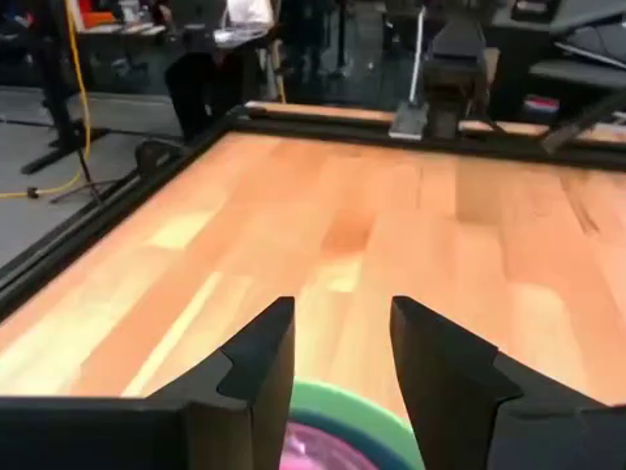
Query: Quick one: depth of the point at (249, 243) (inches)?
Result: 18.5 in
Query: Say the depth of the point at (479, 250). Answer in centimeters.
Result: 46.1 cm
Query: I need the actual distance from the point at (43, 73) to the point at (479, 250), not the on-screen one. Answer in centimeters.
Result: 274.2 cm
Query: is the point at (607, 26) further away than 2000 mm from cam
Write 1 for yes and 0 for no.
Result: 0
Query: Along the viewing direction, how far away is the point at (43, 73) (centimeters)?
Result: 237.2 cm
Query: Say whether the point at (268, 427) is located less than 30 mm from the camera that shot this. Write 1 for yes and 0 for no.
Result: 0
